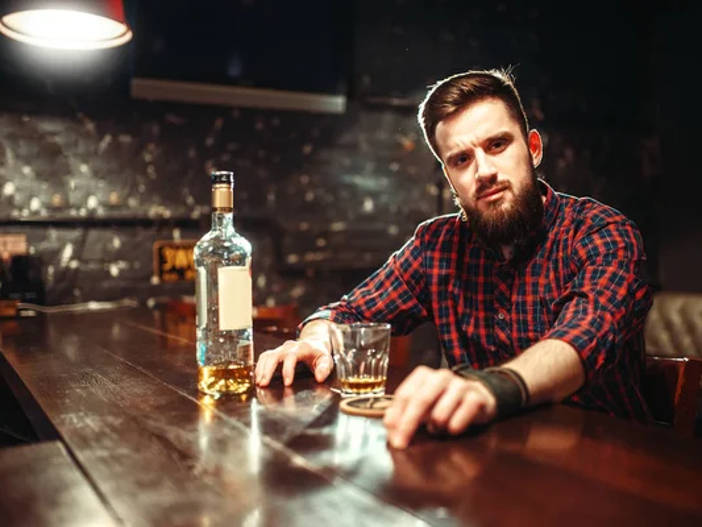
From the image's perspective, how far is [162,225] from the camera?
3471mm

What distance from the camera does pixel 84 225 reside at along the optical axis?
331 cm

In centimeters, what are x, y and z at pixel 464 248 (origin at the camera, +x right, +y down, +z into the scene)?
(29, -4, 181)

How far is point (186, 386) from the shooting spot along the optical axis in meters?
1.23

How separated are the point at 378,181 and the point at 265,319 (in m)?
1.27

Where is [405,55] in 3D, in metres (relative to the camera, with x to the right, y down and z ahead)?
(0.31, -1.20, 4.09)

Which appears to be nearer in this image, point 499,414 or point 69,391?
point 499,414

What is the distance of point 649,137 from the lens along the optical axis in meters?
4.96

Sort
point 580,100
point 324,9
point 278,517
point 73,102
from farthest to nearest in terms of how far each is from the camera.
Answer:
point 580,100, point 324,9, point 73,102, point 278,517

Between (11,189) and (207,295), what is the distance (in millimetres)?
2394

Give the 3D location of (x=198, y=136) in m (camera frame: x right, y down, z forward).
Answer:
(-0.77, -0.64, 3.53)

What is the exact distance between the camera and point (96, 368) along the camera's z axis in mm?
1457

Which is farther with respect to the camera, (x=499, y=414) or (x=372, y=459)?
(x=499, y=414)

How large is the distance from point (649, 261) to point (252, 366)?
435 centimetres

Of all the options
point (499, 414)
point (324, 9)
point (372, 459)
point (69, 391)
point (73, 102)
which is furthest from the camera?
point (324, 9)

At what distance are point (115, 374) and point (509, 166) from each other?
988mm

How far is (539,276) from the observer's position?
5.32 feet

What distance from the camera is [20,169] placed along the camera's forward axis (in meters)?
3.15

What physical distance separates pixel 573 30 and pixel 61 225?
3.45 m

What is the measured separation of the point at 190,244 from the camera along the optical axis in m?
3.55

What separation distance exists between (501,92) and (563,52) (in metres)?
3.30

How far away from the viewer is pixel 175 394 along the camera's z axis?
3.83 ft

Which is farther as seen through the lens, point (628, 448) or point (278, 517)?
point (628, 448)
